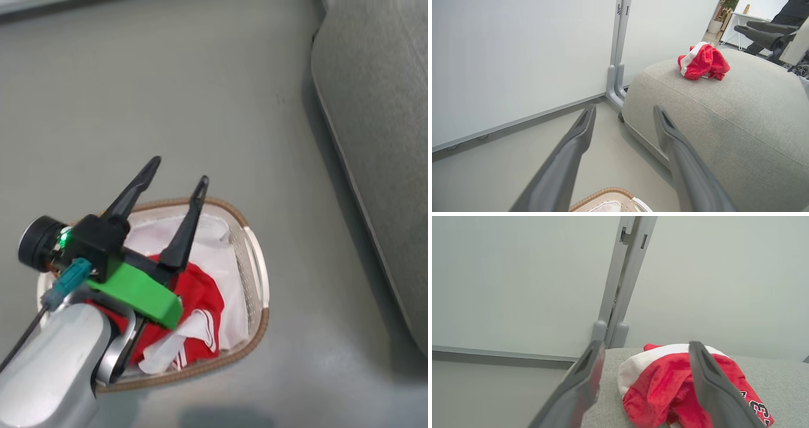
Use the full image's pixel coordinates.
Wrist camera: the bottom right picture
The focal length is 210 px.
how far the point at <593, 379> from the point at <797, 408>
Use millimeters.
Roughly 412mm.
How far into the scene is the point at <561, 247>, counting from the camera in millimeters?
The point at <561, 247> sits about 515mm away.
Depth-wise, which is further back, the point at <797, 408> or the point at <775, 271>?
It would be the point at <775, 271>.
how far the point at <659, 313> from the point at <800, 256>
Use millimeters.
Looks like 471mm.
